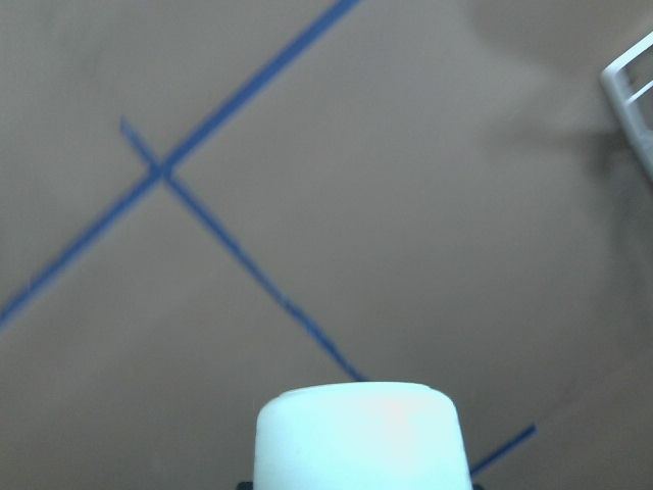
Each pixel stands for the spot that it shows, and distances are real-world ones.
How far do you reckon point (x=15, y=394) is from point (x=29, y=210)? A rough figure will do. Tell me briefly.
I get 16 cm.
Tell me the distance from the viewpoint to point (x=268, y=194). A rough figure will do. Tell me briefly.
Its depth is about 34 cm.
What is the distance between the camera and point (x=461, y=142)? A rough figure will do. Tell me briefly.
Its depth is about 34 cm.
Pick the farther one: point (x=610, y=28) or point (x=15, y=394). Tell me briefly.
Point (x=15, y=394), it's more distant.
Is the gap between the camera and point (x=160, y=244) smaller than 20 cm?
no
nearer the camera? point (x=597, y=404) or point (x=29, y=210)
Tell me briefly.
Point (x=29, y=210) is nearer.
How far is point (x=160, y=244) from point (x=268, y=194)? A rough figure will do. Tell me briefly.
About 9 cm.
